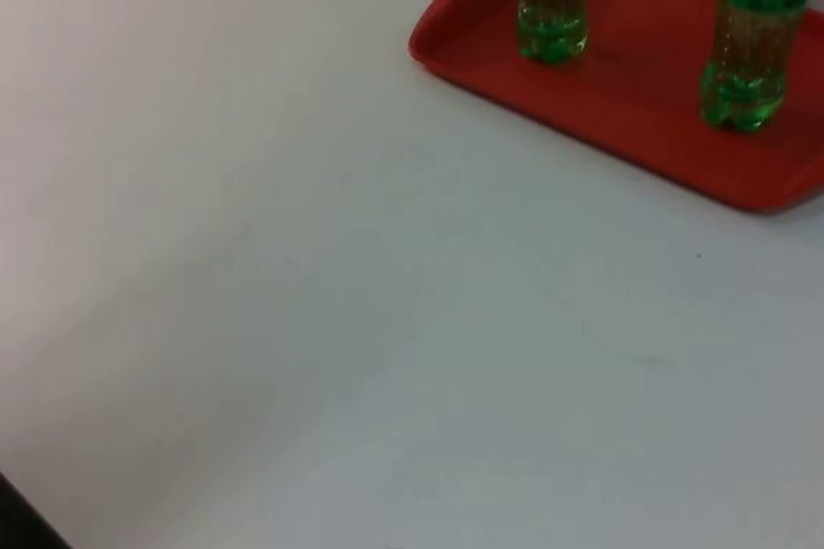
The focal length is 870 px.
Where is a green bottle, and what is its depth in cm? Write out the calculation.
Position in the image: (755, 29)
Edges: (712, 52), (785, 68)
Size in pixels = sqrt((785 - 712)^2 + (68 - 52)^2) = 75 px
True size: about 5.2 cm
Depth = focal length * true size / size in pixels = 870 * 5.2 / 75 = 60.3 cm
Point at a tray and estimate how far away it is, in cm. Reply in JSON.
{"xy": [627, 97], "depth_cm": 68.4}
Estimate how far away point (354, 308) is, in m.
0.557
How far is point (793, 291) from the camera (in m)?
0.546
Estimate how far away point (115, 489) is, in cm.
47.7
